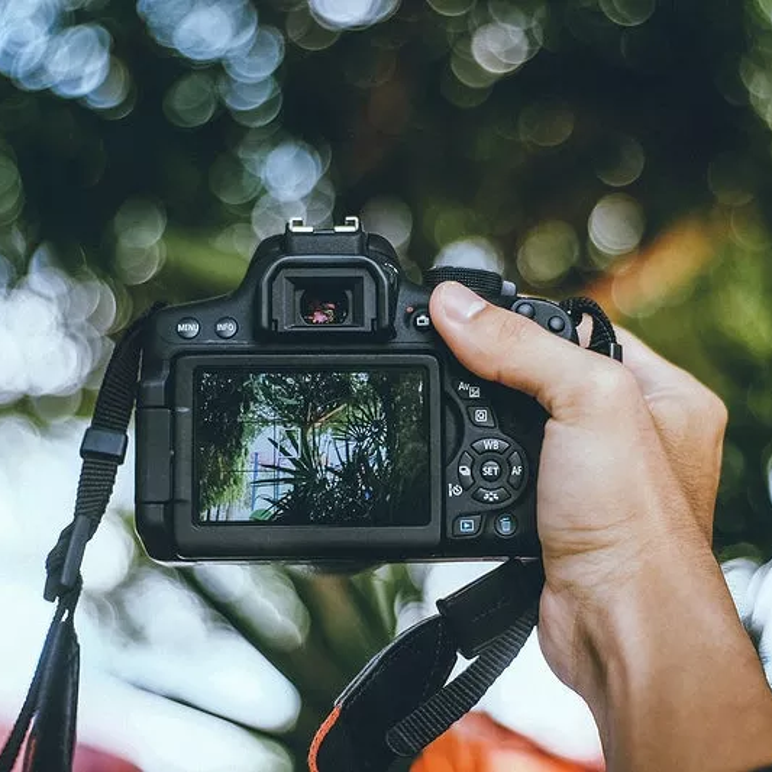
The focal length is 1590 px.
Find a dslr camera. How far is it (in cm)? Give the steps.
Pixel: (332, 417)
Endpoints: (136, 409), (540, 426)
Size in pixels = √((540 − 136)² + (426 − 409)²) = 404 px
Real size ≈ 11.2 cm
Depth = focal length × real size / size in pixels = 1590 × 11.2 / 404 = 44.1 cm
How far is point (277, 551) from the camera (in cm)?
43.7
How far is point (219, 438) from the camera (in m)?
0.44
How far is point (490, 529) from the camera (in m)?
0.44
